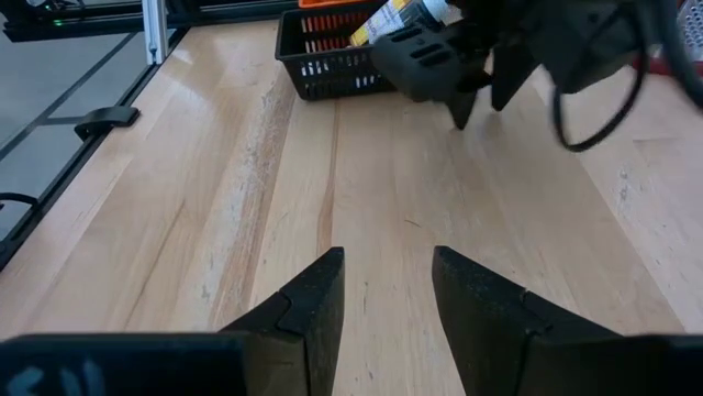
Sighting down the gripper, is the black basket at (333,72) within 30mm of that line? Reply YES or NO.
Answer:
NO.
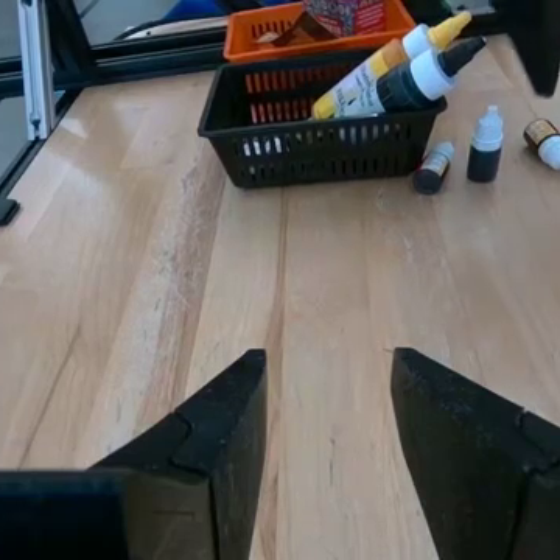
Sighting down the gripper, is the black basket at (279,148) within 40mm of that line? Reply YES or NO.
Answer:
YES.
